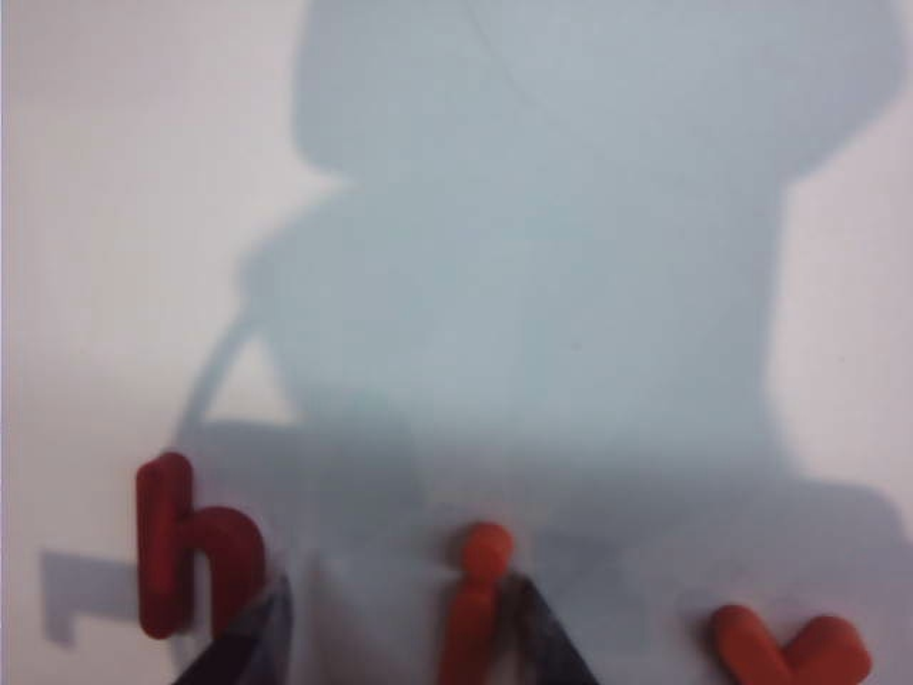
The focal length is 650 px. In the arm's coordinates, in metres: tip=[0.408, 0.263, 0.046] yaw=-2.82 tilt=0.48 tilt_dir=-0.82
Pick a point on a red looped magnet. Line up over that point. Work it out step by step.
Red looped magnet: pixel (173, 531)
Going straight down, the gripper lands at: (417, 572)
Gap right in the image ≈ -0.037 m
Gap up in the image ≈ 0.007 m
Image right, in the arm's axes = (cos(yaw), sin(yaw)) = (cos(-2.82), sin(-2.82)) = (-0.949, -0.316)
Image up, in the arm's axes = (-sin(yaw), cos(yaw)) = (0.316, -0.949)
Move = gap right * image right + gap up * image up = -0.037 * (-0.949, -0.316) + 0.007 * (0.316, -0.949) = (0.037, 0.005) m
New position = tip + move = (0.408, 0.263) + (0.037, 0.005) = (0.445, 0.268) m
Length of the move = sqrt(0.037^2 + 0.005^2) = 0.037 m
Lined up already (within 0.02 m)? 0.037 >= 0.02, so no
